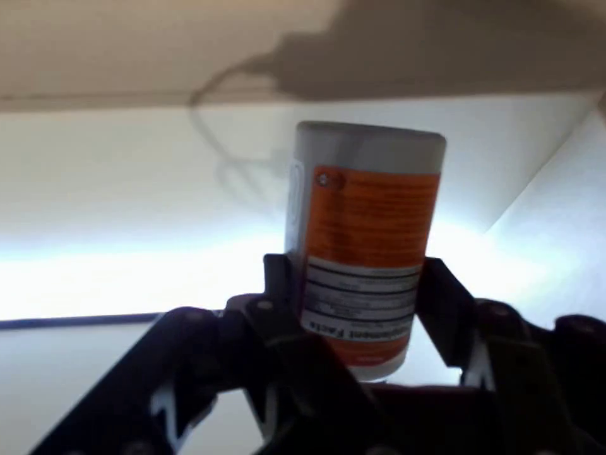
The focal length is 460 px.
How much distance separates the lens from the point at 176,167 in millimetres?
420

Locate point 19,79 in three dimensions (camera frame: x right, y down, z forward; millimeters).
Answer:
(-228, -119, 360)

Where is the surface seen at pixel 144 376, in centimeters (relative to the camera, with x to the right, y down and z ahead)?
(-3.2, 3.0, 9.2)

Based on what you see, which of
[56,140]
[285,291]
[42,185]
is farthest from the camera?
[42,185]

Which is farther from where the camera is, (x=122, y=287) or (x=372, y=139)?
(x=122, y=287)

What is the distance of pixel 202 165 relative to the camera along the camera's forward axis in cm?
42.0

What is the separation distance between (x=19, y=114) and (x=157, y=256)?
265mm

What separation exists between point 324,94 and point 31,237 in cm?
36.6

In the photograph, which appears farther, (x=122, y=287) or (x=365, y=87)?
(x=122, y=287)

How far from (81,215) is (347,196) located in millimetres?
413

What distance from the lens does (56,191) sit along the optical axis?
43.2cm

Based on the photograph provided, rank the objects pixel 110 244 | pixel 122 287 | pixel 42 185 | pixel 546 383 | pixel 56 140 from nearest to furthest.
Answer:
1. pixel 546 383
2. pixel 56 140
3. pixel 42 185
4. pixel 110 244
5. pixel 122 287

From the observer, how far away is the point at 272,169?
43.4cm

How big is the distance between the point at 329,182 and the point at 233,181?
31.2 cm

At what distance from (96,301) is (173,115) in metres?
0.424

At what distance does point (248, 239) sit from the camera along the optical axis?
0.556 m

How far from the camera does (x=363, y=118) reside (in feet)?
1.265

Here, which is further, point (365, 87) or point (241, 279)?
point (241, 279)

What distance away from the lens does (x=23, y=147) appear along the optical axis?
37.4cm

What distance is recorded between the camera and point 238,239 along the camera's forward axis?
0.554 metres

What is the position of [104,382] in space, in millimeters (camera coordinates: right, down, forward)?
(-40, 31, 90)

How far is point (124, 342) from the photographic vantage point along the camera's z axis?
0.622m

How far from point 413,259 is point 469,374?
4.2 centimetres
